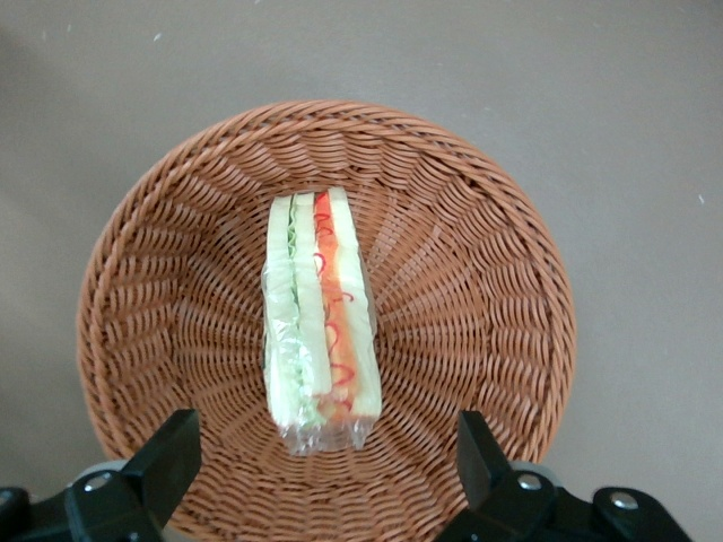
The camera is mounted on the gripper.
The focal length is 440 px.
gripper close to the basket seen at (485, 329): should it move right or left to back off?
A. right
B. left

B

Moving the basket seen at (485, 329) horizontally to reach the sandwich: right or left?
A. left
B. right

A

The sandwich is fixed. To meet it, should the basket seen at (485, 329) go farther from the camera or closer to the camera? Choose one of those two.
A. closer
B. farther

A

